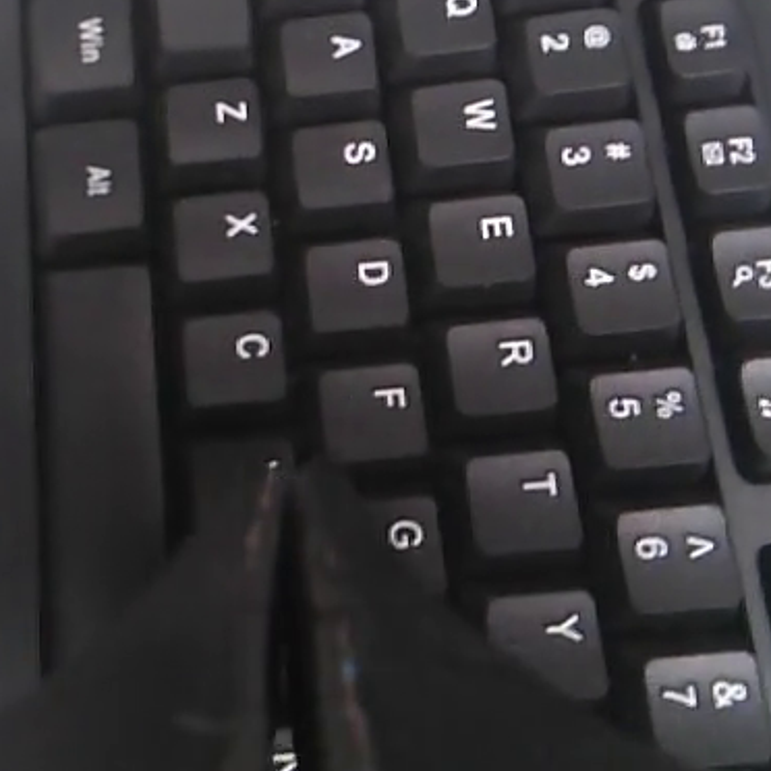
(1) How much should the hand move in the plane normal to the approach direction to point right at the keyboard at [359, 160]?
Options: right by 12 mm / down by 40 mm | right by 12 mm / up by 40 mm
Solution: right by 12 mm / up by 40 mm
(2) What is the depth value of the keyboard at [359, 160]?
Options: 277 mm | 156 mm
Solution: 156 mm
